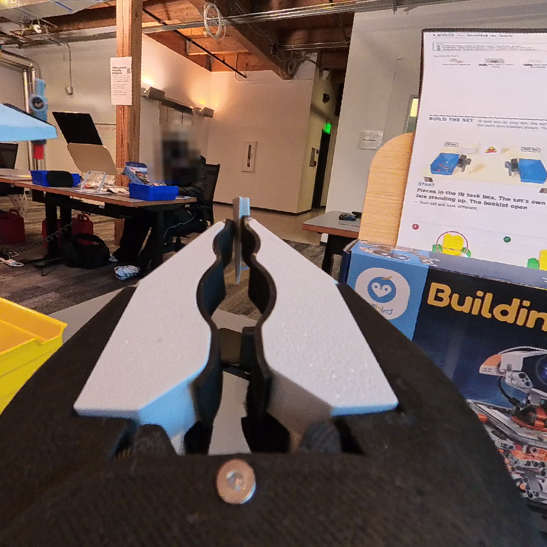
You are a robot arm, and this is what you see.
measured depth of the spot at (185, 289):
9.2 centimetres
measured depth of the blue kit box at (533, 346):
26.0 centimetres
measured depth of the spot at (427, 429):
6.6 centimetres
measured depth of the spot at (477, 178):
37.5 centimetres
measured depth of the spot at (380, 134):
417.8 centimetres
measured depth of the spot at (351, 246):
31.3 centimetres
